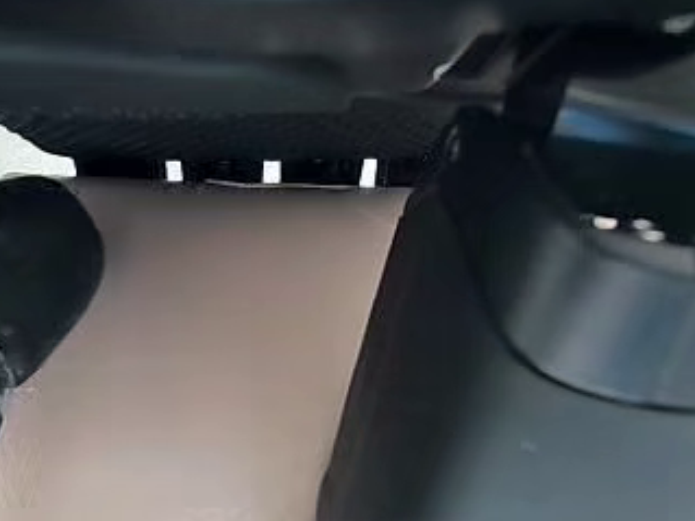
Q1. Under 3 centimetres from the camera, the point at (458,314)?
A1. No.

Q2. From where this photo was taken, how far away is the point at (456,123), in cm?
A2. 7.1 centimetres.

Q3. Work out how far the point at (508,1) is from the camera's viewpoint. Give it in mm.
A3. 54 millimetres.

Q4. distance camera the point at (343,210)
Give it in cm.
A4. 10.7 centimetres.

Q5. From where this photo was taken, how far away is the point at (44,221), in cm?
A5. 8.5 centimetres.

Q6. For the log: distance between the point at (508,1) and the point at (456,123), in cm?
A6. 1.9 centimetres.

